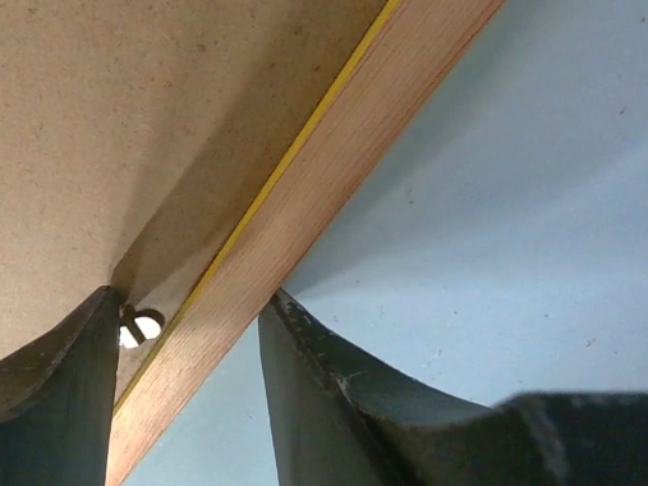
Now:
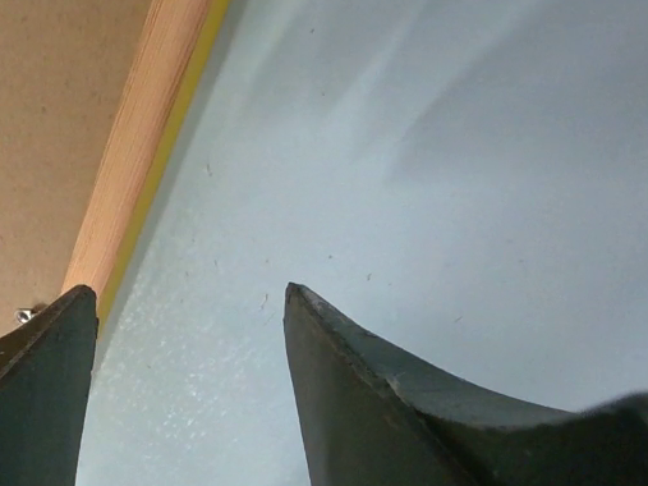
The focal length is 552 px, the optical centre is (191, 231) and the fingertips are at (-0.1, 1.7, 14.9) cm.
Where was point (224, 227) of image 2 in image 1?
[409, 268]
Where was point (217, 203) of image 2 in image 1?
[409, 239]
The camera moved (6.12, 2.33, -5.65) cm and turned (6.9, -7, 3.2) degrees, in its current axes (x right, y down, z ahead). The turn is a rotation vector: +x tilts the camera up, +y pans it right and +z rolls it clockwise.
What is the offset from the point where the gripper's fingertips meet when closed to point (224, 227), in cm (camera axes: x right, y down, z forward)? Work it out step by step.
Same point in image 1: (409, 268)
Lens distortion: small
With the camera's turn undone = (409, 268) rotated by (-6.9, 7, -3.2) degrees = (499, 325)
Parallax in x = 499 - 224 = 275 px
Pixels from centre = 499 - 191 = 308 px
Depth = (focal length * move right - pixels from centre * move ahead) / parallax = (552 * 6.12 - 308 * (-5.65)) / 275 = (3378.24 - (-1740.2)) / 275 = 5118.44 / 275 = 18.6 cm
Right of the camera = (x - centre x) * depth / focal length = (224 - 191) * 18.6 / 552 = 1.1 cm
Down from the camera = (y - centre y) * depth / focal length = (227 - 231) * 18.6 / 552 = -0.1 cm
From the fingertips = (right, down, depth) - fingertips = (1.1, -0.1, 18.6) - (-0.1, 1.7, 14.9) = (1.2, -1.8, 3.7) cm
Is that point where the fingertips would close? no
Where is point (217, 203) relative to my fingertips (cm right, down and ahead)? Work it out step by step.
Same point in image 1: (409, 239)
Lens distortion: small
With the camera's turn undone = (409, 239) rotated by (-6.9, 7, -3.2) degrees = (496, 293)
Parallax in x = 496 - 217 = 279 px
Pixels from centre = 496 - 191 = 305 px
Depth = (focal length * move right - pixels from centre * move ahead) / parallax = (552 * 6.12 - 305 * (-5.65)) / 279 = (3378.24 - (-1723.25)) / 279 = 5101.49 / 279 = 18.3 cm
Right of the camera = (x - centre x) * depth / focal length = (217 - 191) * 18.3 / 552 = 0.9 cm
Down from the camera = (y - centre y) * depth / focal length = (203 - 231) * 18.3 / 552 = -0.9 cm
From the fingertips = (right, down, depth) - fingertips = (0.9, -0.9, 18.3) - (-0.1, 1.7, 14.9) = (1.0, -2.6, 3.4) cm
Is that point where the fingertips would close? no
